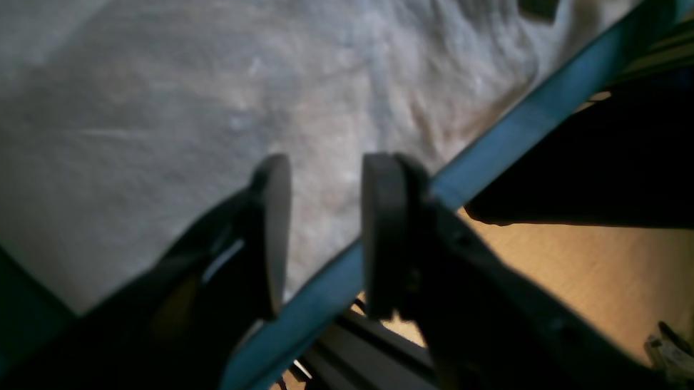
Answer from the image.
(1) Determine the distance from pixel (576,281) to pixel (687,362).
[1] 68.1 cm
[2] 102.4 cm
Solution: [1] 68.1 cm
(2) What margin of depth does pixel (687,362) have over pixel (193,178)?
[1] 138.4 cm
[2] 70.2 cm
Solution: [1] 138.4 cm
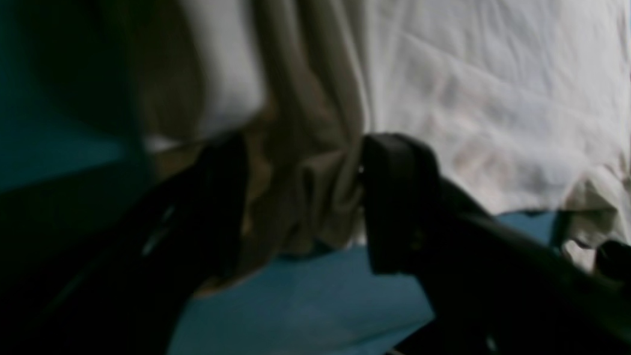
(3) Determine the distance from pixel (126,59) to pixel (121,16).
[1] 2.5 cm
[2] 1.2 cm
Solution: [2] 1.2 cm
